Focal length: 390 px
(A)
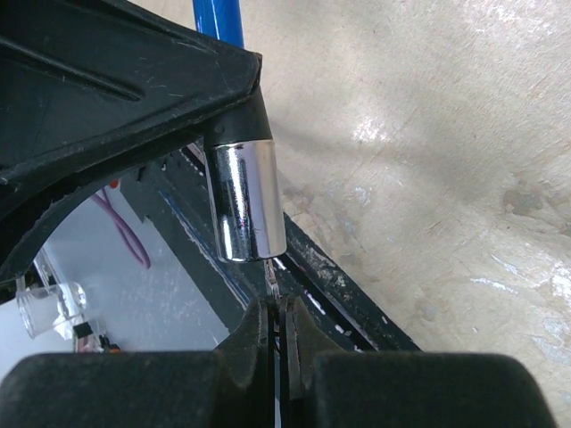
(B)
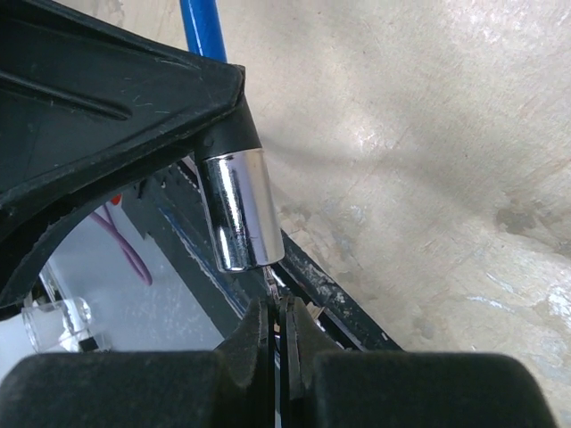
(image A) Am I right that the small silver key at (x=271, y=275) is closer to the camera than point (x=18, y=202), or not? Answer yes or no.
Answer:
no
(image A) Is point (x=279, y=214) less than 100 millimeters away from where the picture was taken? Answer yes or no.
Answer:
no
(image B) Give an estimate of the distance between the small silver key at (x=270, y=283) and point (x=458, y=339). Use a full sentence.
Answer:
The distance from the small silver key at (x=270, y=283) to point (x=458, y=339) is 126 millimeters.
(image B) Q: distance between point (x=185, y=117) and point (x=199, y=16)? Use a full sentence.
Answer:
The distance of point (x=185, y=117) from point (x=199, y=16) is about 41 millimeters.
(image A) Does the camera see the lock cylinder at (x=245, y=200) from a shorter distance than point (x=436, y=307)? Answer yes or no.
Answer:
yes
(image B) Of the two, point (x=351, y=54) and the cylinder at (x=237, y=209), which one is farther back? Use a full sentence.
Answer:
Comparing the cylinder at (x=237, y=209) and point (x=351, y=54), the more distant object is point (x=351, y=54).
